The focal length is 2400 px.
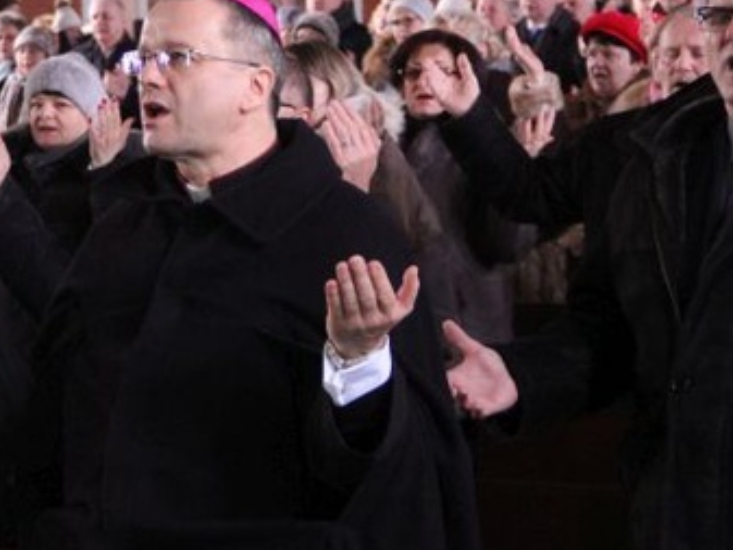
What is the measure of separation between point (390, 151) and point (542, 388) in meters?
2.27

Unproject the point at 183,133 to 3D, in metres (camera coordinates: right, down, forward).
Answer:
(-0.25, -0.19, 3.27)

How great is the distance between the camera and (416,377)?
318 centimetres

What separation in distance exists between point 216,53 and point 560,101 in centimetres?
498

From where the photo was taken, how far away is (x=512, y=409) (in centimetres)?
377

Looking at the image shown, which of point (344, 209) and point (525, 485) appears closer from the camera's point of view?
point (344, 209)

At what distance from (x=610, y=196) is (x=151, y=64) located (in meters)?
1.04

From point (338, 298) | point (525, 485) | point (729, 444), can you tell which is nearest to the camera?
point (338, 298)

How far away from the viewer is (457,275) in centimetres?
626

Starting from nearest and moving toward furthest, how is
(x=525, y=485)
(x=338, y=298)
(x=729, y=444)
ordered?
(x=338, y=298) < (x=729, y=444) < (x=525, y=485)

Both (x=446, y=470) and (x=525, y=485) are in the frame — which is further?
(x=525, y=485)

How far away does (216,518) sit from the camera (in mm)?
3178

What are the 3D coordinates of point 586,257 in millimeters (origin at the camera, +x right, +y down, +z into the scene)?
(361, -29, 3988)

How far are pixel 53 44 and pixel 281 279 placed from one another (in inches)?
316

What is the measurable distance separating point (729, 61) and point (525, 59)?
13.4ft

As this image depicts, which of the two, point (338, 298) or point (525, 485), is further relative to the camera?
point (525, 485)

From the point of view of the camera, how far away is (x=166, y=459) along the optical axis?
318 cm

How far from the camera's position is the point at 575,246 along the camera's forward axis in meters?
7.76

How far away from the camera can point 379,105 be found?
20.7ft

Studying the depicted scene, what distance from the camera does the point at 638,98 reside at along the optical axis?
736cm

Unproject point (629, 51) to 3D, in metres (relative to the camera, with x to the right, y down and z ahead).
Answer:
(0.89, -0.76, 8.20)

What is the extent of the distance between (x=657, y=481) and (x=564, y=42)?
30.5ft

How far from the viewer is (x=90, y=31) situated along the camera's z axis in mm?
12635
